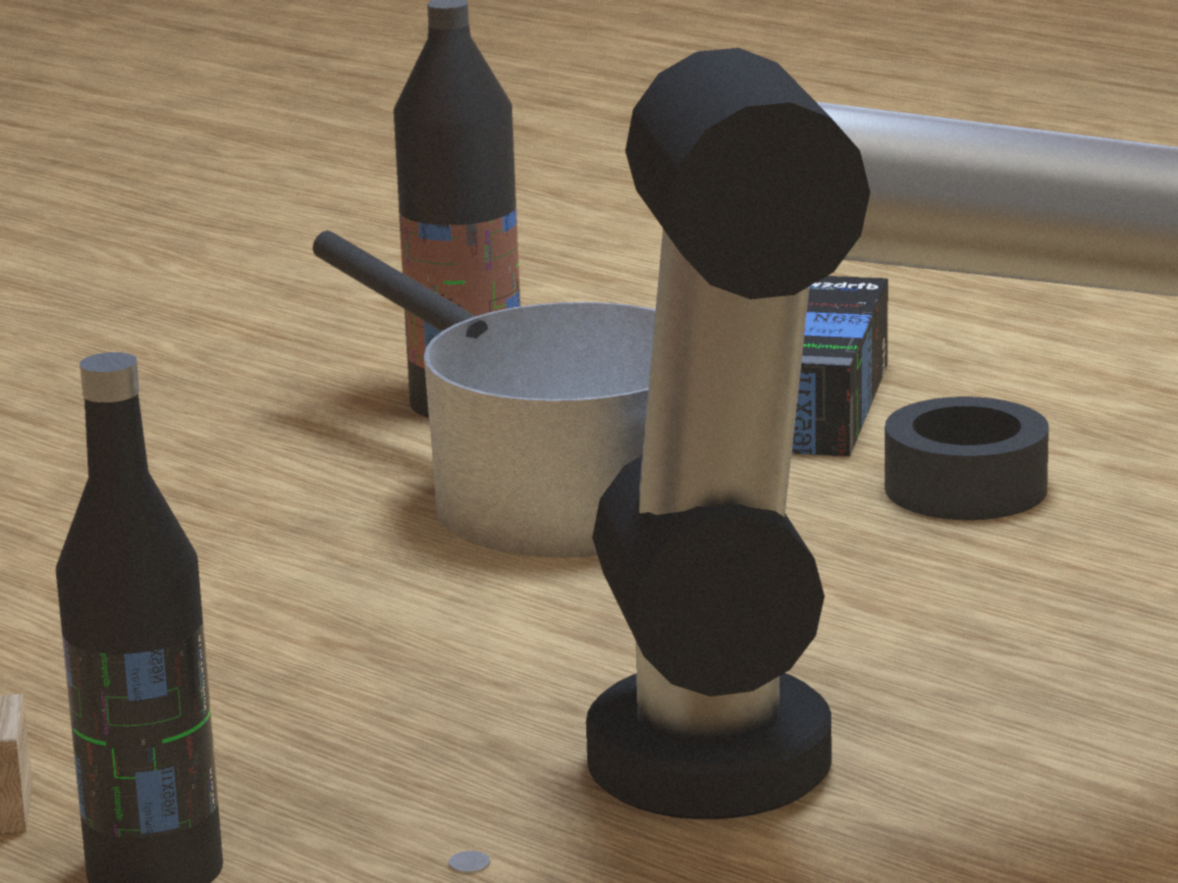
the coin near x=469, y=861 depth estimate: 178 cm
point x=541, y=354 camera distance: 233 cm
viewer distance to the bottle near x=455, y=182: 235 cm
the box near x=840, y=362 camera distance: 231 cm
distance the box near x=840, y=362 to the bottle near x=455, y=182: 31 cm
